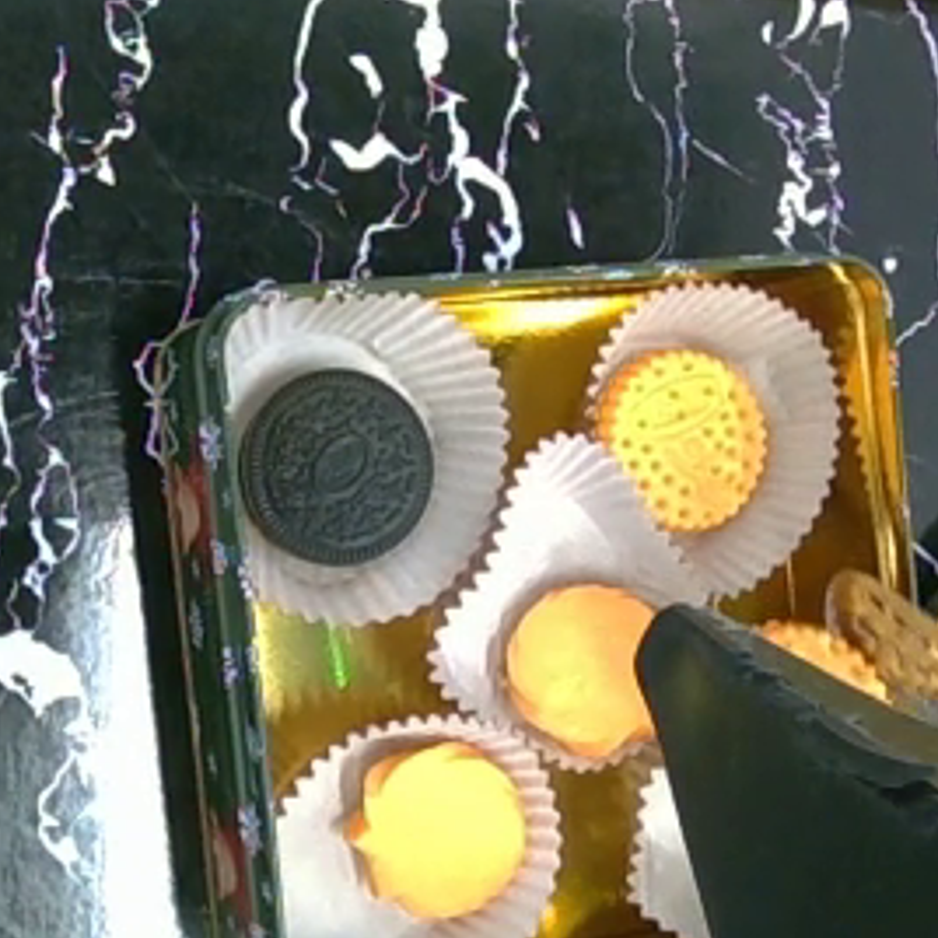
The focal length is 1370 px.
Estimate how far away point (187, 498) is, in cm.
30.2
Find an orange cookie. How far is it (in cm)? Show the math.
Position in the image: (680, 414)
Edges: (635, 362), (743, 504)
Apparent size = √((743 - 635)² + (504 - 362)²) = 178 px
Actual size ≈ 4.7 cm
Distance from the camera = focal length · actual size / apparent size = 1370 · 4.7 / 178 = 36.2 cm
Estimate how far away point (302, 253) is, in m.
0.340
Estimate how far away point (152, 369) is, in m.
0.326
